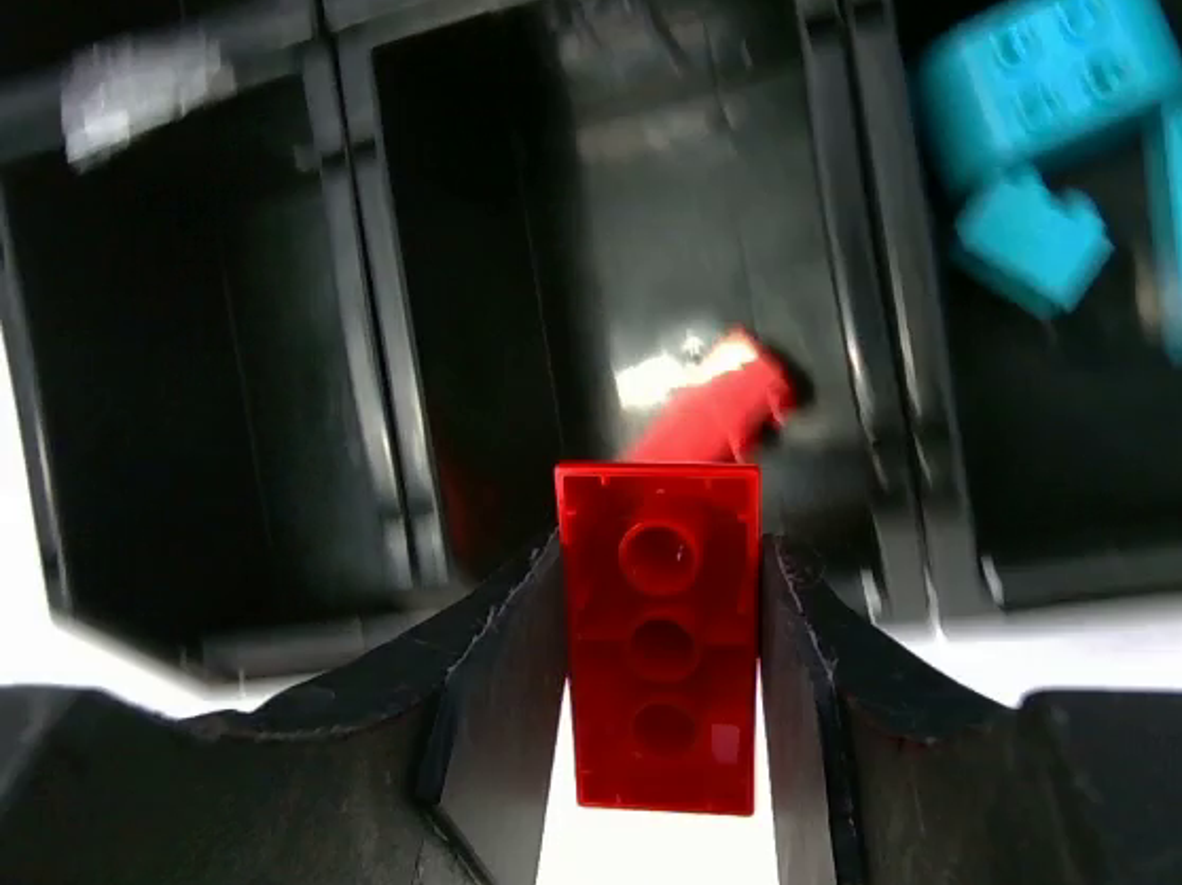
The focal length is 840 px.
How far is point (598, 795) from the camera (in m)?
0.141
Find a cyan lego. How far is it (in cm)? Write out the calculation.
Location: (1062, 68)
Opposite edges: (1008, 3), (1081, 154)
Size in the image = √((1081 − 1008)² + (154 − 3)²) = 168 px
True size ≈ 4.1 cm
Depth = focal length × true size ÷ size in the image = 840 × 4.1 ÷ 168 = 20.5 cm
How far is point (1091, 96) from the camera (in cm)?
19.8
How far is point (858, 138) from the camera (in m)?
0.174
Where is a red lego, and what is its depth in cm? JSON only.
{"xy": [657, 538], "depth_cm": 13.2}
